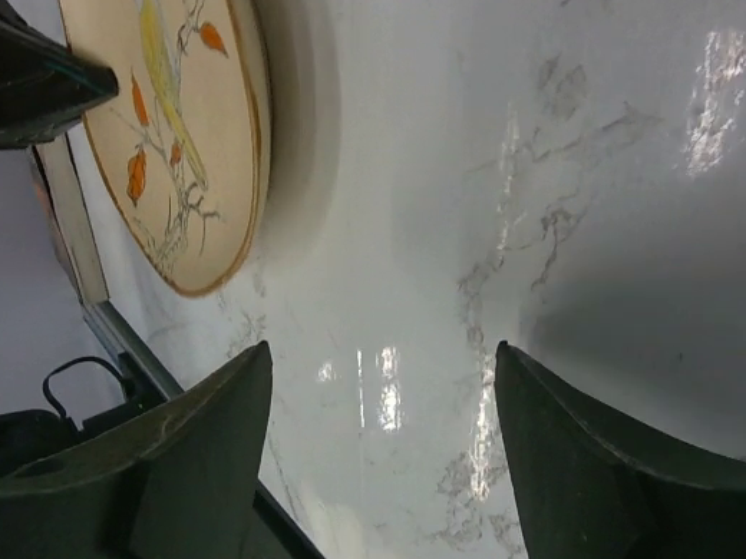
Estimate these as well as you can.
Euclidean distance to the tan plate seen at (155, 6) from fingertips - 7.9 in
